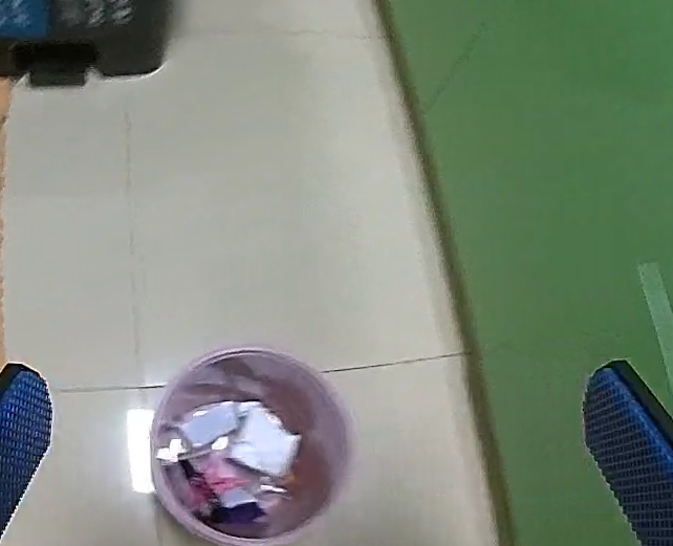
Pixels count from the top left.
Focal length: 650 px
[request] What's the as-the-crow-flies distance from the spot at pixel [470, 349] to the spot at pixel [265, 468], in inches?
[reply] Straight line: 14.1 in.
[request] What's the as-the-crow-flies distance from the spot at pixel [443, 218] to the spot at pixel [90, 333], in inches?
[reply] Straight line: 21.4 in.
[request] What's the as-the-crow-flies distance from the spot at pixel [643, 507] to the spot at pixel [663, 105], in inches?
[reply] Straight line: 20.8 in.
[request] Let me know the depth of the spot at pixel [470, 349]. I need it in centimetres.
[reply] I'd say 94.5 cm.
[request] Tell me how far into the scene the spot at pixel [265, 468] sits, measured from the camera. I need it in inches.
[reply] The depth is 30.2 in.
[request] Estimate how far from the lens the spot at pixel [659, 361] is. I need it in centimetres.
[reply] 55.4 cm.
